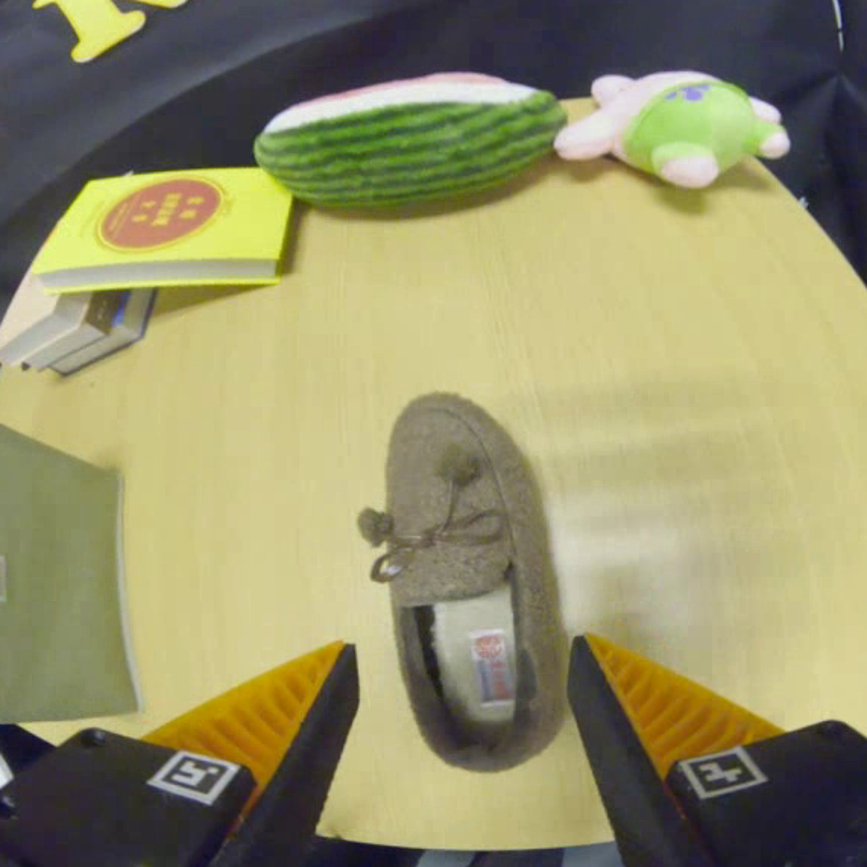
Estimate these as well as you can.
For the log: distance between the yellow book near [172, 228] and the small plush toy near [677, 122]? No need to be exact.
Approx. 481 millimetres
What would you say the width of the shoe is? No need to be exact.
Approx. 80 millimetres
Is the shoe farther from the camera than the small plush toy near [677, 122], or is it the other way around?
The small plush toy
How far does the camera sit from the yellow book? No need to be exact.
Approx. 385 millimetres
